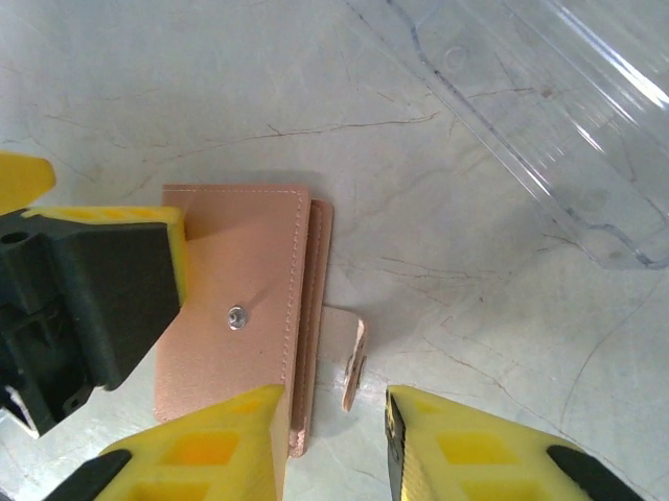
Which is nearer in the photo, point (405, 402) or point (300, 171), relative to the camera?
point (405, 402)

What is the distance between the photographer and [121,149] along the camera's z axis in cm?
20.3

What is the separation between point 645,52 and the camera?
11.3 centimetres

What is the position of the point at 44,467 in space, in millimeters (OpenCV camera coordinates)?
(-176, 133, 251)

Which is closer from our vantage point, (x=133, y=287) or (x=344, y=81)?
(x=133, y=287)

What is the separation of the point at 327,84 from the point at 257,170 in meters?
0.044

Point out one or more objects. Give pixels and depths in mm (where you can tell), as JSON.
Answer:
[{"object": "clear plastic tray", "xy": [554, 115]}, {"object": "reddish-brown card holder", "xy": [235, 304], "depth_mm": 163}]

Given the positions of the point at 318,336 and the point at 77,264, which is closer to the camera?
the point at 77,264

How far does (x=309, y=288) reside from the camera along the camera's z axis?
0.526ft

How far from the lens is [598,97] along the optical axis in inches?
4.66

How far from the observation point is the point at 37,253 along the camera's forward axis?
4.19 inches

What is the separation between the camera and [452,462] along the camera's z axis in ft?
0.202

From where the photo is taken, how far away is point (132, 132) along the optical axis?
19.9cm

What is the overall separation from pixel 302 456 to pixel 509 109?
15.3 cm

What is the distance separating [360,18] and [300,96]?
0.035 metres

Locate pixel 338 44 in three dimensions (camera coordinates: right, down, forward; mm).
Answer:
(3, -77, 151)

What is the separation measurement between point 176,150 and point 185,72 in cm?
3.5

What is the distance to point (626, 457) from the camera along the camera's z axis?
0.122 meters
